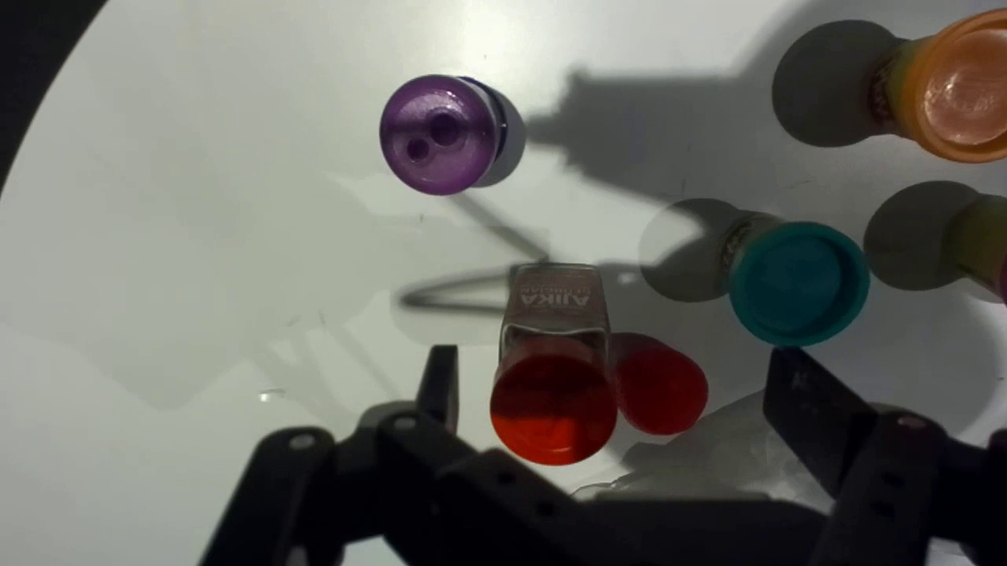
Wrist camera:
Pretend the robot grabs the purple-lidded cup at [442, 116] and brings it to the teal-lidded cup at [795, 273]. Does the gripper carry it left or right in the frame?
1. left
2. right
2. right
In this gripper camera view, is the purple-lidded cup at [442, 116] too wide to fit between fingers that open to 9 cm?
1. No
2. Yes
1. No
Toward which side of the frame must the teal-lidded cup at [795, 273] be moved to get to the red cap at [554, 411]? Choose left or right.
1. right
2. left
2. left
